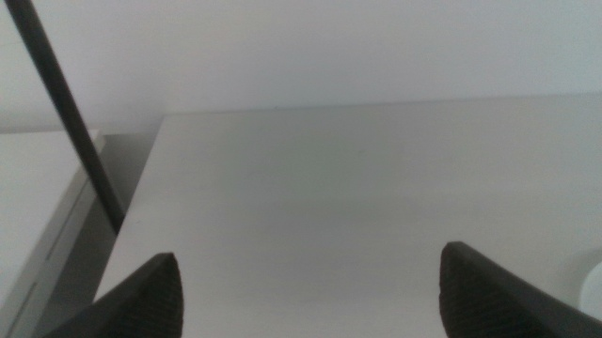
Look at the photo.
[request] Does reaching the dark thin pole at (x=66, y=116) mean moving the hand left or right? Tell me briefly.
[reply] The dark thin pole at (x=66, y=116) is positioned to the gripper's left.
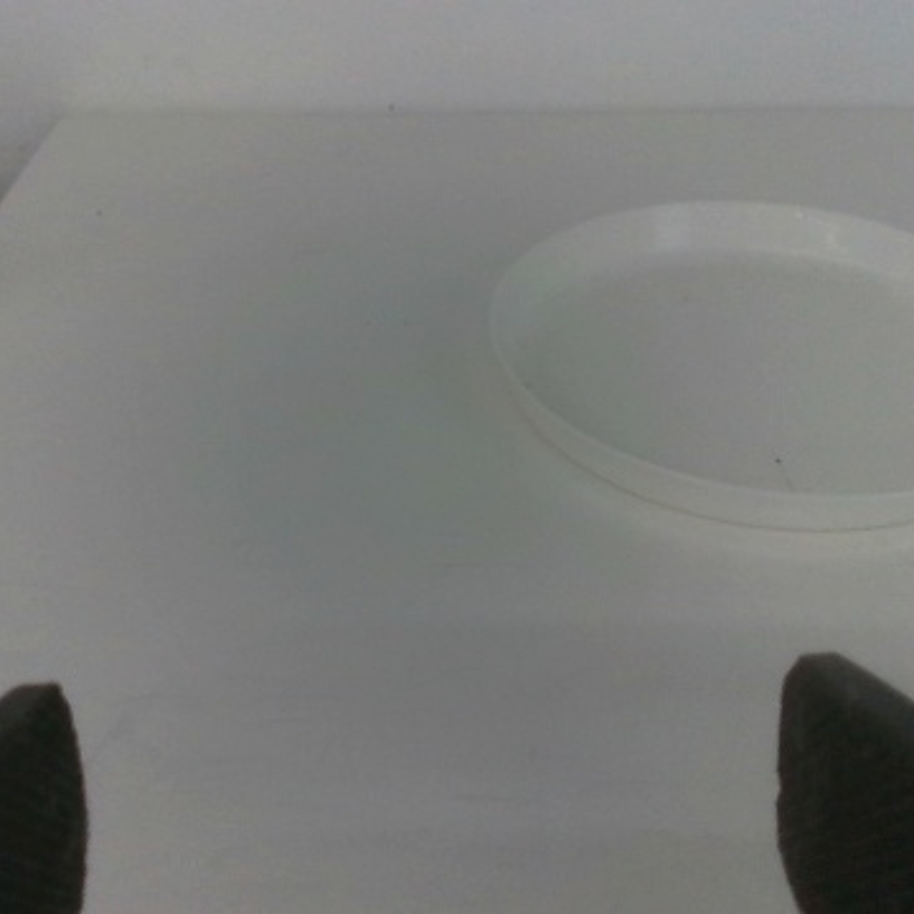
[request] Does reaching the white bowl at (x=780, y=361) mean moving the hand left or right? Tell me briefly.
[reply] The white bowl at (x=780, y=361) is positioned to the gripper's right.
